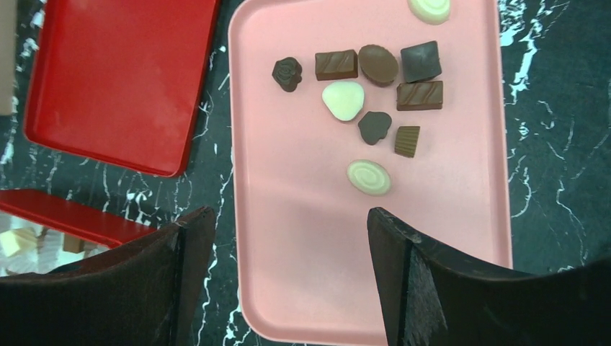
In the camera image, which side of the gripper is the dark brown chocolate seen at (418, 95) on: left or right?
right
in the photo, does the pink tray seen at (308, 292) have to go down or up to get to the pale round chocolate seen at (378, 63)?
up
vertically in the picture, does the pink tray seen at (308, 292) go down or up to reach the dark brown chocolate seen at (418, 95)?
up
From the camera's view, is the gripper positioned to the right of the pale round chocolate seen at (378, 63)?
no
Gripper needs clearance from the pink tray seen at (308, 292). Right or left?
left
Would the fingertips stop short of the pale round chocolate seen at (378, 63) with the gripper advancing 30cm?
no
